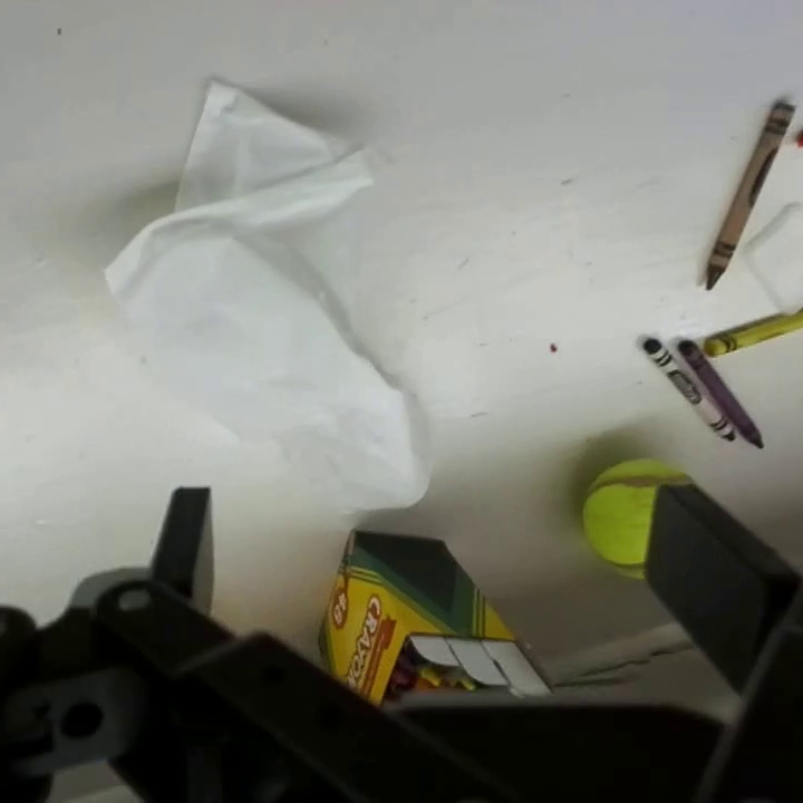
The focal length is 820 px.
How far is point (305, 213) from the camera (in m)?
0.337
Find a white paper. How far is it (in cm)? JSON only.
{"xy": [223, 274], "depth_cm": 33.2}
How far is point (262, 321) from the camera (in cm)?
33.4
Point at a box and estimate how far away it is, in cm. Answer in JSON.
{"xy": [416, 637], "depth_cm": 35.8}
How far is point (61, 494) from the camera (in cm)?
39.0
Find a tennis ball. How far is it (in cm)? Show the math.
Position in the image: (625, 486)
Edges: (603, 557), (653, 460)
Size in pixels = sqrt((653 - 603)^2 + (557 - 460)^2) = 109 px
Real size ≈ 5.6 cm
Distance = focal length * real size / size in pixels = 820 * 5.6 / 109 = 42.1 cm
